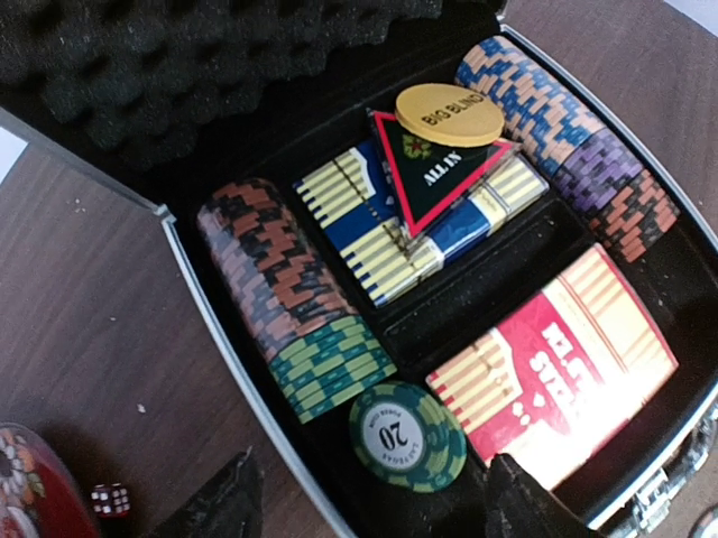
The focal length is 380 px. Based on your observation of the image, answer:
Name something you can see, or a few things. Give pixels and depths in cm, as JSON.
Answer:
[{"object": "yellow disc", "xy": [449, 114], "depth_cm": 14.4}, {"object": "blue card box", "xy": [387, 224], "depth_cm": 14.7}, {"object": "green chip", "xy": [406, 437], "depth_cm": 12.4}, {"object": "red card box", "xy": [558, 370], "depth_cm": 12.5}]

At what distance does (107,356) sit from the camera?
0.172 metres

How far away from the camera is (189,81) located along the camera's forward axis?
11.3 cm

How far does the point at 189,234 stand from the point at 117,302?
0.076 m

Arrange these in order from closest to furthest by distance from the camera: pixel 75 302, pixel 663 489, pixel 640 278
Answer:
pixel 663 489 → pixel 640 278 → pixel 75 302

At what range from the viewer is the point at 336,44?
0.472 ft

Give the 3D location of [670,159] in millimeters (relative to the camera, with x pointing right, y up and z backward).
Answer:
(183, 73, -171)

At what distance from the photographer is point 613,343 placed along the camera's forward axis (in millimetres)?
124

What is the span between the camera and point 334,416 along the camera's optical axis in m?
0.140

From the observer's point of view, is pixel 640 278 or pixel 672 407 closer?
pixel 672 407

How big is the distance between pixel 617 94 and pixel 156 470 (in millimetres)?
344

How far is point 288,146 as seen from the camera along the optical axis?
14.8 centimetres

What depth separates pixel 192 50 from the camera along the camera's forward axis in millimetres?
102

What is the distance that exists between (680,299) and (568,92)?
0.114 meters

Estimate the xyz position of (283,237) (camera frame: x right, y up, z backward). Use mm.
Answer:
(-31, 16, -134)

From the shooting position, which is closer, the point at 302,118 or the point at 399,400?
the point at 399,400

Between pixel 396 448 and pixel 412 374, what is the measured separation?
28mm

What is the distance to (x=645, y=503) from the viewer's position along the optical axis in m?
0.105
